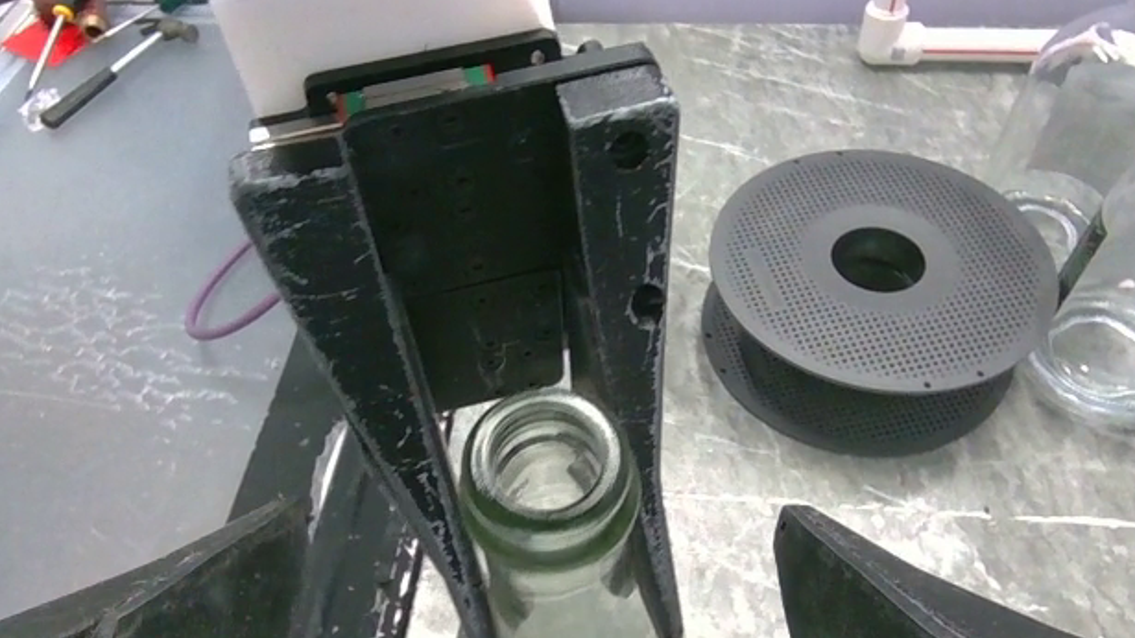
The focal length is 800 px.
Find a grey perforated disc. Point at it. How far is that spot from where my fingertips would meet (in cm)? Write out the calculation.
Where the fingertips would meet: at (537, 525), depth ≈ 14.9 cm
Grey perforated disc: at (844, 220), depth ≈ 49.5 cm
Ahead = object depth − fingertip depth = 49.5 − 14.9 = 34.6 cm
Right of the fingertips ≈ 17.7 cm
Down from the fingertips ≈ -14.5 cm
Distance = √(ahead² + right² + down²) = √(34.6² + 17.7² + (-14.5)²) = 41.5 cm
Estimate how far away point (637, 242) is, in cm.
16.0
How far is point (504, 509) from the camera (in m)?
0.146
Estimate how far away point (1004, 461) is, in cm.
46.8
